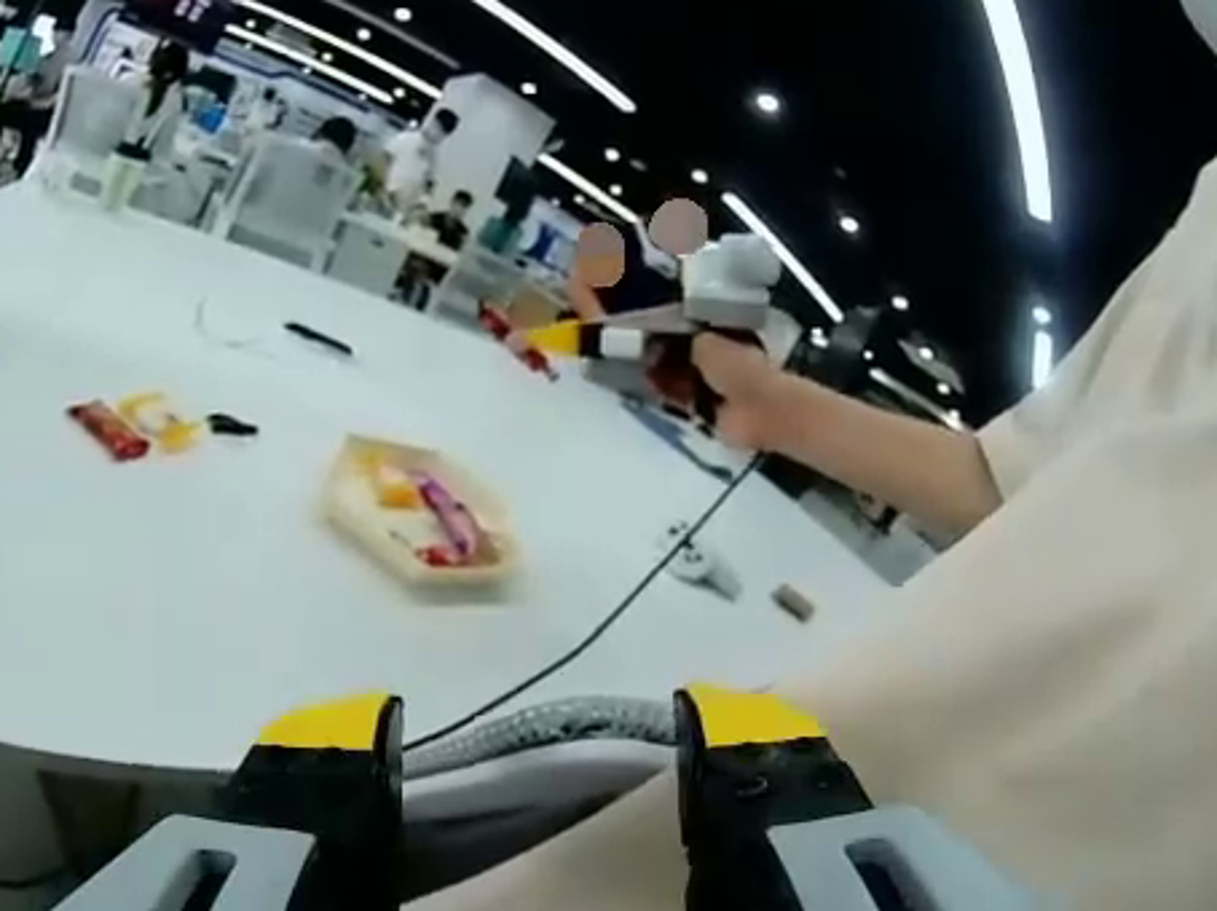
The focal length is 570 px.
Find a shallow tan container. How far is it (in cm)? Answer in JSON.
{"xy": [352, 518], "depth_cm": 46.5}
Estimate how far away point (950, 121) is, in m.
2.211
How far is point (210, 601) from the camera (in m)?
0.313
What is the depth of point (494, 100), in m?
5.184
